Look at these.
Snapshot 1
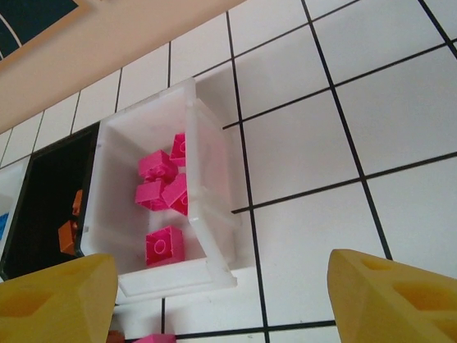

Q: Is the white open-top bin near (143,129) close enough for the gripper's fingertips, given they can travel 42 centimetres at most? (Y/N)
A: Y
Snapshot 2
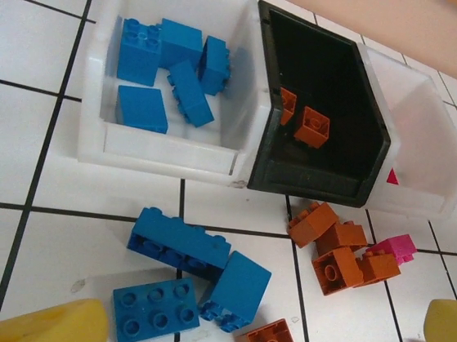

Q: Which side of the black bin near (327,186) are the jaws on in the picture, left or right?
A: Left
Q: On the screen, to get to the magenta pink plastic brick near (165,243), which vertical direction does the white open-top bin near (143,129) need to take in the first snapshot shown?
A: Down
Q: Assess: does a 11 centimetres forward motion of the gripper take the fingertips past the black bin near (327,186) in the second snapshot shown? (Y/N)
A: N
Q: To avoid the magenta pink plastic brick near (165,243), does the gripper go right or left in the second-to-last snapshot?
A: Right
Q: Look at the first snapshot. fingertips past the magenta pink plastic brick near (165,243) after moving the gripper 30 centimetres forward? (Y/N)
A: Y
